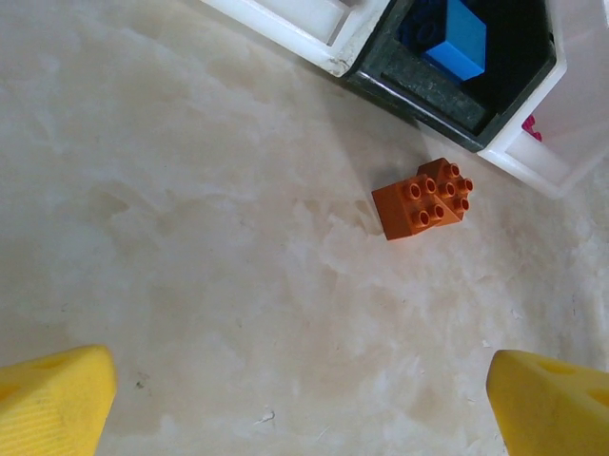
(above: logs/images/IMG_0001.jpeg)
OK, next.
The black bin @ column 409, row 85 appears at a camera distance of 0.204m.
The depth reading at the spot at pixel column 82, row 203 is 0.135m.
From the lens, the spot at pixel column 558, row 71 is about 0.226m away.
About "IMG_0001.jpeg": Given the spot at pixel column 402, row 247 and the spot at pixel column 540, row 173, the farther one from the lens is the spot at pixel column 540, row 173.
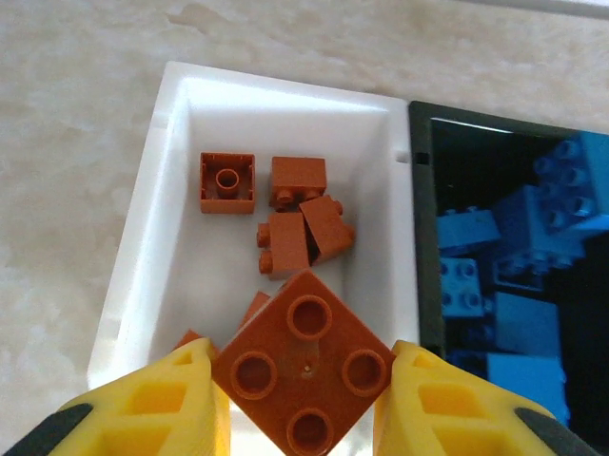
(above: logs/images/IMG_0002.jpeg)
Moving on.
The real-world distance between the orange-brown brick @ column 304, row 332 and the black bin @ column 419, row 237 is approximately 0.099m.
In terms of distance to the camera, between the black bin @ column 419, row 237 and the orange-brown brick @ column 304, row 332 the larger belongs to the black bin.
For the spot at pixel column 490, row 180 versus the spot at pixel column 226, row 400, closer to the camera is the spot at pixel column 226, row 400.
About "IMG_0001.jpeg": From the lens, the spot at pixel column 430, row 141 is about 0.271m away.
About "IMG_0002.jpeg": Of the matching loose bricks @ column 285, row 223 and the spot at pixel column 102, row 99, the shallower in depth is the matching loose bricks @ column 285, row 223.
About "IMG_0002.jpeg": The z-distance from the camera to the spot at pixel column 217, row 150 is 0.221m.
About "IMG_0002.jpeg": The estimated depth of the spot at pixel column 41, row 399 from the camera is 0.188m.
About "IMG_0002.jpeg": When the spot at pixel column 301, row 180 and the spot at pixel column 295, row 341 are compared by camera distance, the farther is the spot at pixel column 301, row 180.
